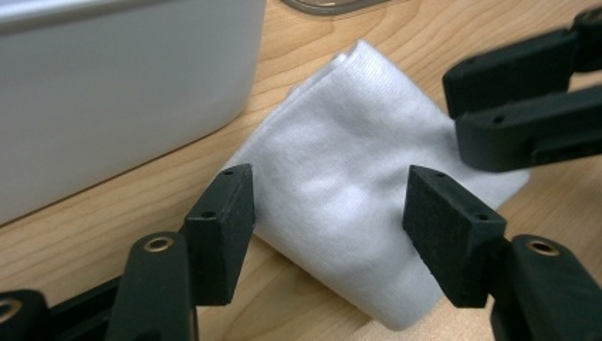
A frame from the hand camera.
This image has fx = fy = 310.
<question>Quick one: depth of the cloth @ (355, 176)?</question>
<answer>around 15.3 centimetres</answer>
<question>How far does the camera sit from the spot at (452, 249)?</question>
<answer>around 8.3 centimetres</answer>
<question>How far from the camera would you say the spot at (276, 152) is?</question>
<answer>around 13.6 centimetres</answer>
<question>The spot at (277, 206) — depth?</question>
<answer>around 13.6 centimetres</answer>
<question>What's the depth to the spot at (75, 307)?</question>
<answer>around 6.7 centimetres</answer>
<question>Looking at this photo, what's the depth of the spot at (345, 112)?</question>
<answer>around 14.6 centimetres</answer>
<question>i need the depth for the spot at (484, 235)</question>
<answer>around 7.5 centimetres</answer>
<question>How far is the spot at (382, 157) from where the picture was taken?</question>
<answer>around 15.5 centimetres</answer>
